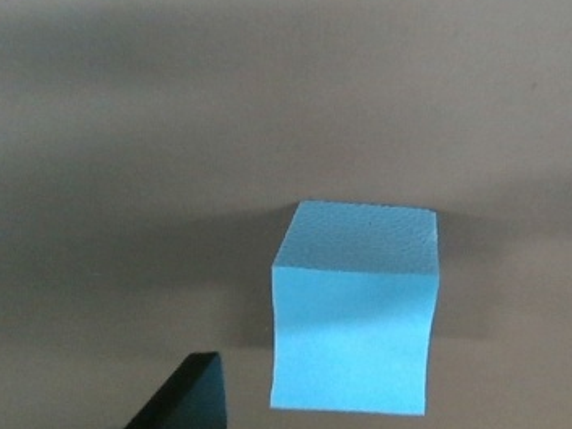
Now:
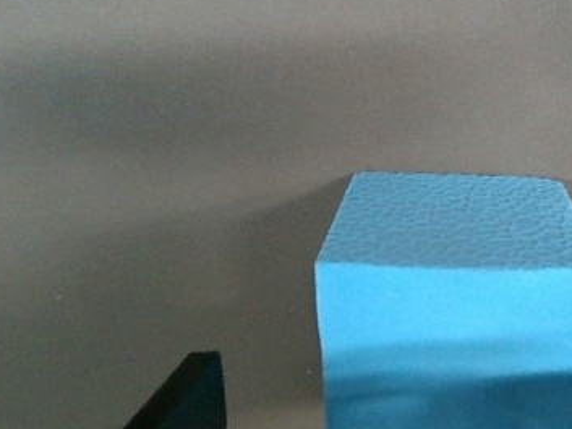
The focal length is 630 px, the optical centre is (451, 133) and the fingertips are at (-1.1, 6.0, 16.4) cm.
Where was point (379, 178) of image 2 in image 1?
[316, 206]
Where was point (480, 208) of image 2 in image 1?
[376, 231]
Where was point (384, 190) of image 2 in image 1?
[318, 215]
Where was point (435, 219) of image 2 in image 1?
[347, 238]
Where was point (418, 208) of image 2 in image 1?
[338, 230]
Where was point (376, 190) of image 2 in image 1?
[313, 215]
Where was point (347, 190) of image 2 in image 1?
[295, 214]
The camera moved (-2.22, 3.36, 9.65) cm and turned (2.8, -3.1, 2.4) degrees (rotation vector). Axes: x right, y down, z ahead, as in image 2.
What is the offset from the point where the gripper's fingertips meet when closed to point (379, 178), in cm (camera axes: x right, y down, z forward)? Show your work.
Match in image 1: (316, 206)
Lens distortion: small
Without the rotation = (316, 206) rotated by (-2.8, 3.1, -2.4) degrees = (354, 241)
Parallax in y = 241 − 178 = 63 px
Pixels from centre = 241 − 133 = 108 px
Depth = (focal length × move down − pixels from centre × move ahead) / parallax = (630 × 3.36 − 108 × 9.65) / 63 = (2116.8 − 1042.2) / 63 = 1074.6 / 63 = 17.1 cm
Right of the camera = (x − centre x) × depth / focal length = (379 − 451) × 17.1 / 630 = -2.0 cm
Down from the camera = (y − centre y) × depth / focal length = (178 − 133) × 17.1 / 630 = 1.2 cm
From the fingertips = (right, down, depth) − fingertips = (-2.0, 1.2, 17.1) − (-1.1, 6.0, 16.4) = (-0.9, -4.8, 0.7) cm
Would closing now pinch that exact spot? no
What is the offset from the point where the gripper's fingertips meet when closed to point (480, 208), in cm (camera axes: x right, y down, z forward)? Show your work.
Match in image 1: (376, 231)
Lens distortion: small
Without the rotation = (376, 231) rotated by (-2.8, 3.1, -2.4) degrees = (415, 265)
Parallax in x = 415 − 480 = -65 px
Pixels from centre = 415 − 451 = -36 px
Depth = (focal length × move right − pixels from centre × move ahead) / parallax = (630 × (-2.22) − (-36) × 9.65) / (-65) = (-1398.6 − (-347.4)) / (-65) = -1051.2 / (-65) = 16.2 cm
Right of the camera = (x − centre x) × depth / focal length = (480 − 451) × 16.2 / 630 = 0.7 cm
Down from the camera = (y − centre y) × depth / focal length = (208 − 133) × 16.2 / 630 = 1.9 cm
From the fingertips = (right, down, depth) − fingertips = (0.7, 1.9, 16.2) − (-1.1, 6.0, 16.4) = (1.8, -4.1, -0.2) cm
Would closing now pinch that exact spot? no
